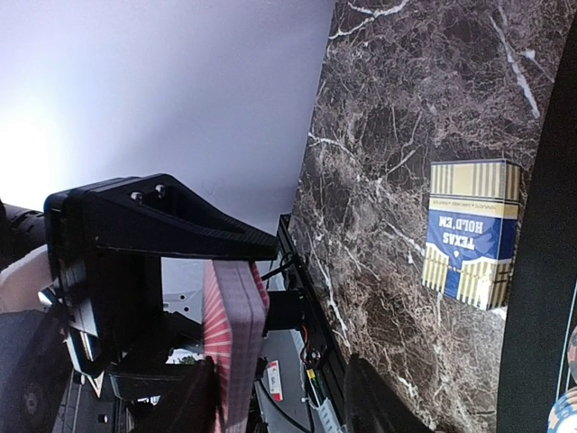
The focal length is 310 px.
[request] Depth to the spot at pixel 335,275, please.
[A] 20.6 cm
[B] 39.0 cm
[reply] B
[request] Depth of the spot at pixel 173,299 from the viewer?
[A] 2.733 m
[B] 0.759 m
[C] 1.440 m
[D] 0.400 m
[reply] D
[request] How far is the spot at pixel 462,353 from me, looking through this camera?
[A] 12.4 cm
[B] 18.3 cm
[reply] B
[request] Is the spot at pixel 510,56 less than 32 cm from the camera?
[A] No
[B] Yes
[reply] B
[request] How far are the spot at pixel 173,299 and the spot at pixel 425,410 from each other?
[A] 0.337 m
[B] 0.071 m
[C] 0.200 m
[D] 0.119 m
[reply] A
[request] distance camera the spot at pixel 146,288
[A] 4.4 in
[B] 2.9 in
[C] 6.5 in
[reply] C
